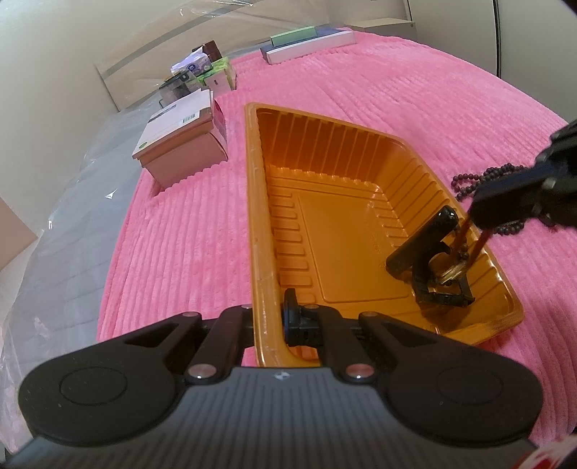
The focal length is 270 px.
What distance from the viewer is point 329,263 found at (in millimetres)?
215

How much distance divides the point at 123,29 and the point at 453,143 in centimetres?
195.9

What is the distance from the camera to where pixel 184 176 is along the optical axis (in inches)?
18.85

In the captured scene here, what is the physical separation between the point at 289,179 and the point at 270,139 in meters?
0.05

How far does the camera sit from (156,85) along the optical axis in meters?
1.44

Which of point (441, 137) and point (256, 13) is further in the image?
point (256, 13)

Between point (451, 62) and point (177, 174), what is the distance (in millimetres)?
778

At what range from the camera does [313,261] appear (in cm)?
21.3

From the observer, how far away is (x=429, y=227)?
0.632 feet

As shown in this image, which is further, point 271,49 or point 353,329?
point 271,49

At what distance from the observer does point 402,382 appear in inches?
2.08

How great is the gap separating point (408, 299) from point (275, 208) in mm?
144

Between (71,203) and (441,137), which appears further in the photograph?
(71,203)

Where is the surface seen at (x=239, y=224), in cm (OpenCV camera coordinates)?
(-6.2, -0.9, 35.6)

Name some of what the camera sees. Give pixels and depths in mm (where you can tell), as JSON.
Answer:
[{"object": "dark bead strand", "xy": [461, 248]}, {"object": "pinkish box", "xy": [180, 144], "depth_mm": 436}, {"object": "orange plastic tray", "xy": [325, 188], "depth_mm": 286}, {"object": "tissue pack", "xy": [194, 62], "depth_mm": 718}, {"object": "flat white box", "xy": [307, 47], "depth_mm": 832}]

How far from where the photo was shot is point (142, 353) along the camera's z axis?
0.06 m

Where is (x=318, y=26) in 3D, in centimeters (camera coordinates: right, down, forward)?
(22.5, -136.8, 139.3)

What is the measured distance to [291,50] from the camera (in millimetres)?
835
